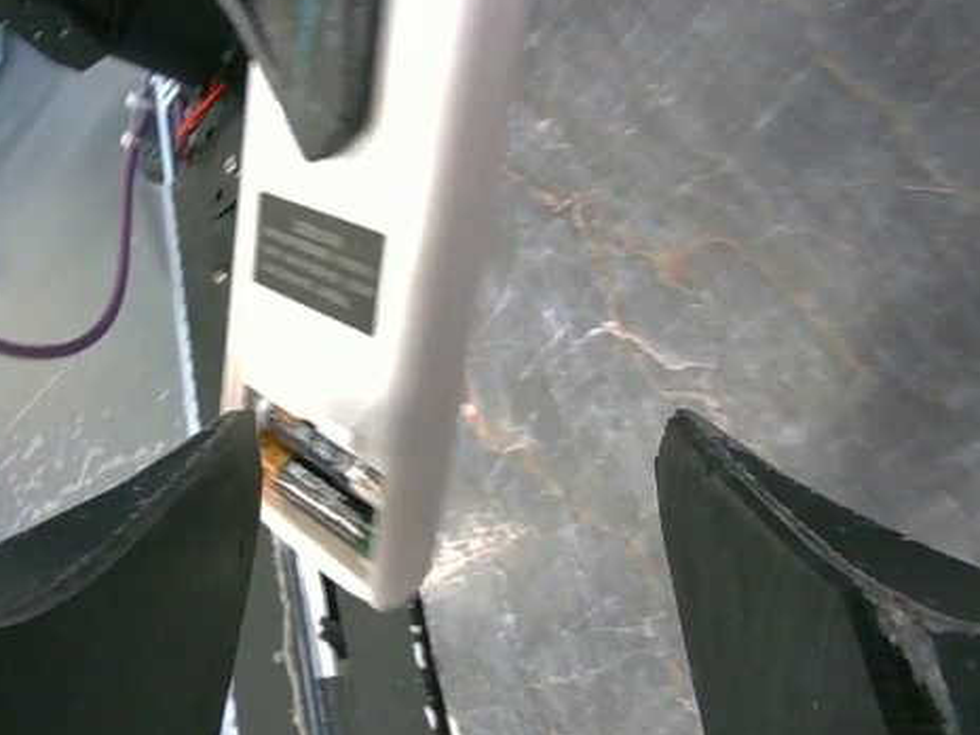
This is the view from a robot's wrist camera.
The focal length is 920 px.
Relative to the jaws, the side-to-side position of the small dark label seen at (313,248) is 1.0 inches to the left.
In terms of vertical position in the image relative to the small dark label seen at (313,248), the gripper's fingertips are further down.
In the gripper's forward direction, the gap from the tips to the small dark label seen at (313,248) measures 1.0 inches.
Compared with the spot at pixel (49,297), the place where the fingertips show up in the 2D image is lower.
